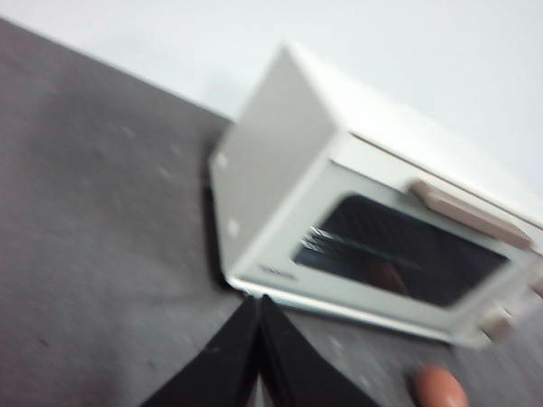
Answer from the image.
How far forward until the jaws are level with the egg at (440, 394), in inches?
8.4

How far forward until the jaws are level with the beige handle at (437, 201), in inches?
7.1

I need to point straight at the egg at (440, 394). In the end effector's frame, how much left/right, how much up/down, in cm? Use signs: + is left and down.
(-17.8, 24.6)

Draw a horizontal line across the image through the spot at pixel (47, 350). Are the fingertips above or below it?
above

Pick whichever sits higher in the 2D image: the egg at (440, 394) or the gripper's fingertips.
the gripper's fingertips

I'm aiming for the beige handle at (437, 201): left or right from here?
right

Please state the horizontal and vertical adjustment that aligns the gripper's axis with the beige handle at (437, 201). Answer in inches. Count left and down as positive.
(-5.1, 1.2)

